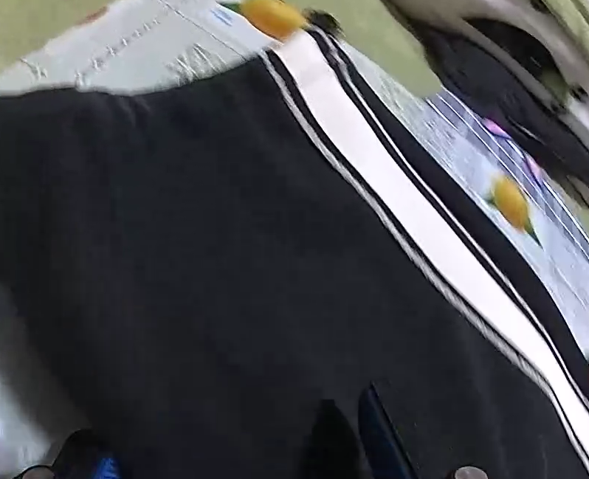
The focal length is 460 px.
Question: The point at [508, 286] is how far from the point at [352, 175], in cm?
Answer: Looks like 12.2 cm.

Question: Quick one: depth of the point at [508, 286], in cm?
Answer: Close to 24.6 cm.

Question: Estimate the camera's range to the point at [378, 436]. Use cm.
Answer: The camera is 10.0 cm from the point at [378, 436].

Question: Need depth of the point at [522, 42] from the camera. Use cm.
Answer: Approximately 51.1 cm.

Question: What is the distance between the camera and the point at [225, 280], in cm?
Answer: It's 13.4 cm away.

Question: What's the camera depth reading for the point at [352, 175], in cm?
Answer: Roughly 20.3 cm from the viewpoint.

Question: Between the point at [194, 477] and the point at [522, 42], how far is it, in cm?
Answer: That's roughly 62.0 cm.

